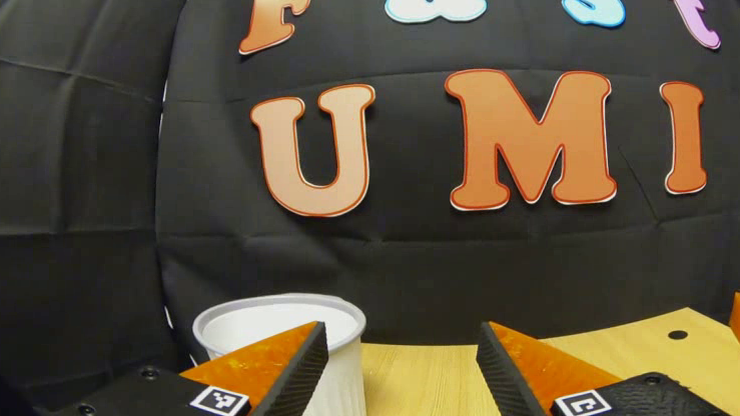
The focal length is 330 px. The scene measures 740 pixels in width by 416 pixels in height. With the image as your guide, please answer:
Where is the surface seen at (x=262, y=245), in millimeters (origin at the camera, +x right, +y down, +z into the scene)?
(-223, 91, 638)

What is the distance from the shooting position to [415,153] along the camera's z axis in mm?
558

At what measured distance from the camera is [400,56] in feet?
1.80

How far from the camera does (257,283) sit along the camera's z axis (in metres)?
0.65

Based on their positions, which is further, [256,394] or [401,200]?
[401,200]

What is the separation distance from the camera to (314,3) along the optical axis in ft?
1.88

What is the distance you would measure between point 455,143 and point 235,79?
508 millimetres

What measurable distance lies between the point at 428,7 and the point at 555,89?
0.32 metres

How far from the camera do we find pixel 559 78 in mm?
477

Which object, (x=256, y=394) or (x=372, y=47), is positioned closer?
(x=256, y=394)

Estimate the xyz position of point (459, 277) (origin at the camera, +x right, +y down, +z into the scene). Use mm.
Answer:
(162, 149, 566)

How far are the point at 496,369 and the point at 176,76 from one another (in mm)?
891

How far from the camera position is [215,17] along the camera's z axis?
0.63 m

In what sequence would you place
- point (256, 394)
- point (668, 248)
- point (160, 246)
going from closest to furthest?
point (256, 394), point (668, 248), point (160, 246)

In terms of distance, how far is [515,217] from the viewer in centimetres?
53.2

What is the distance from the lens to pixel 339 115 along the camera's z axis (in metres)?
0.58

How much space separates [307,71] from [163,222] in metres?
0.53
